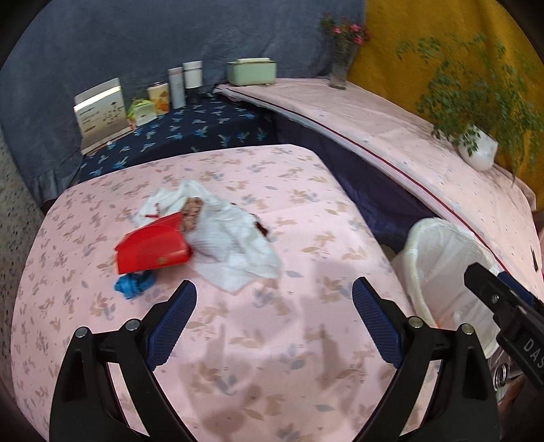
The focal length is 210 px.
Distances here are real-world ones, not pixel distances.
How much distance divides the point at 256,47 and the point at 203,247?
989mm

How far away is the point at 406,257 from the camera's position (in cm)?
23.7

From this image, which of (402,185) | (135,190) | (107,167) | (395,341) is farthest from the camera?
(107,167)

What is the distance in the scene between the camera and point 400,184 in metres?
0.37

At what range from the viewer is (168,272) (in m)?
0.23

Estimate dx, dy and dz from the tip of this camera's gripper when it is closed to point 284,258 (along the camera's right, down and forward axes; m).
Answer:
(0.015, 0.011, 0.118)

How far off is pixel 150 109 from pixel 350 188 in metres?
0.81

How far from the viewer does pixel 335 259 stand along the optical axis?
248mm

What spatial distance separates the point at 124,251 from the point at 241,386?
18.3 centimetres

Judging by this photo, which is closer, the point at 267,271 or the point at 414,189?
the point at 267,271

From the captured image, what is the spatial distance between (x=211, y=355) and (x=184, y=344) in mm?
31

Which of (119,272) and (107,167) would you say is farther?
(107,167)

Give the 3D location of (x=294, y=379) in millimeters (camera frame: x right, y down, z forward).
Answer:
(21, 149, 155)

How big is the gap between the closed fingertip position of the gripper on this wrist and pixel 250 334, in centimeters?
9.8

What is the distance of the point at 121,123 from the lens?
56.8cm

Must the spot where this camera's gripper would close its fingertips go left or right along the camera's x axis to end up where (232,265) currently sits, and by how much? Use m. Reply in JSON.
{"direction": "left", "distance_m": 0.040}

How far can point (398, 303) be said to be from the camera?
0.665 feet

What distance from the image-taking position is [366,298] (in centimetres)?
9.3

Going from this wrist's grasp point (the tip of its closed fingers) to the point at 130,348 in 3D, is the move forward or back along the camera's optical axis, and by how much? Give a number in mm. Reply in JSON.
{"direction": "back", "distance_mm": 79}

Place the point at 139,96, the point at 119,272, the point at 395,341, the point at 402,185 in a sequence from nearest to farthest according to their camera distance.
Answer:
the point at 395,341 → the point at 119,272 → the point at 402,185 → the point at 139,96

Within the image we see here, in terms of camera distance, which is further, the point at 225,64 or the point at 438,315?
the point at 225,64

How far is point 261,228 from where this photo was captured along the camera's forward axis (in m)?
0.25

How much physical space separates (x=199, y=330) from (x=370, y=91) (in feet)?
4.17

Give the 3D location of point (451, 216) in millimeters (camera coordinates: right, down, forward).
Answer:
(343, -7, 292)

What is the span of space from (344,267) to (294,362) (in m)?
0.13

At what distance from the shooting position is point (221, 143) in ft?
2.13

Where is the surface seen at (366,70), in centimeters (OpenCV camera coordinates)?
(51.1, -81.4, 83.5)
